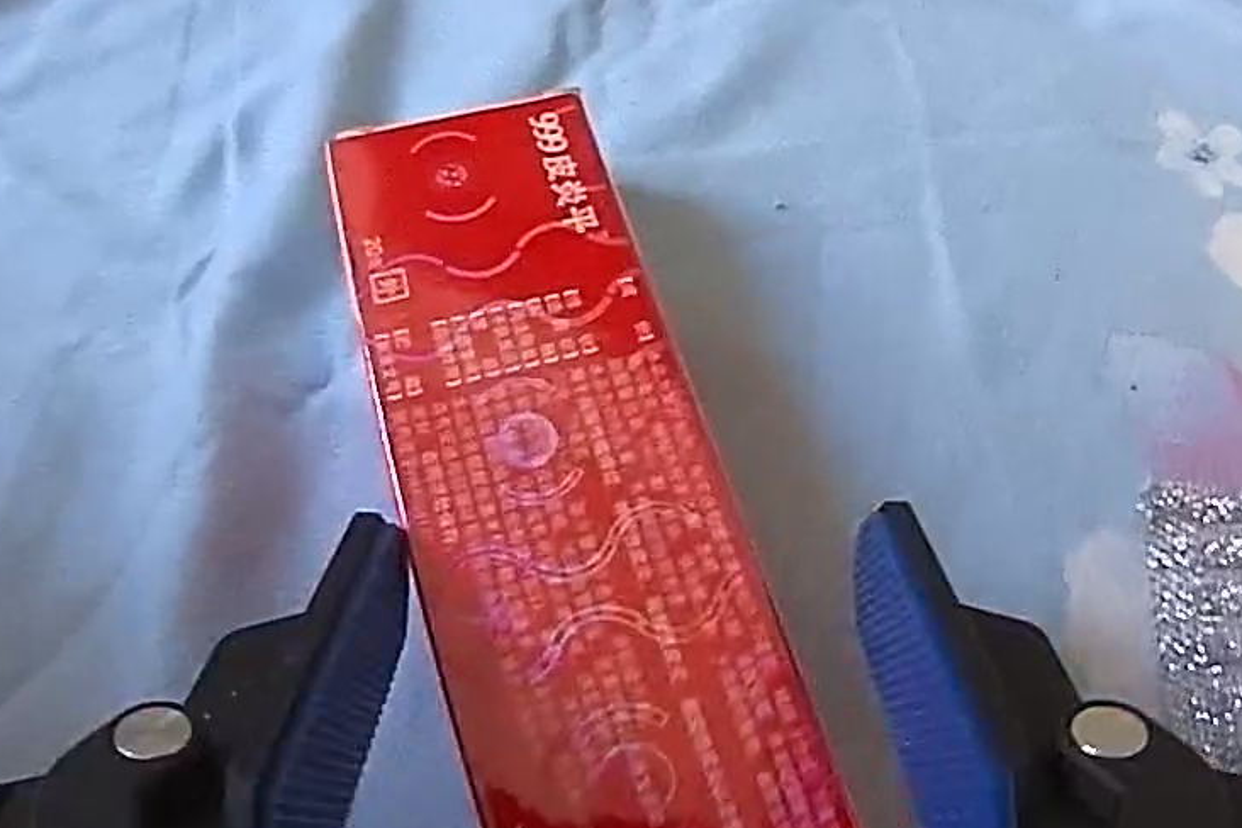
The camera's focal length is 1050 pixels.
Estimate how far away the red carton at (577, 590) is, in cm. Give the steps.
Actual size ≈ 3.9 cm
Edge pixels: (432, 643), (743, 530)
Size in pixels = √((743 - 432)² + (643 - 530)²) = 331 px
Distance = focal length · actual size / size in pixels = 1050 · 3.9 / 331 = 12.4 cm
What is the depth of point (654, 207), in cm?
17.8
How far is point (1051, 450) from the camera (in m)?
0.153
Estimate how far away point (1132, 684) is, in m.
0.132
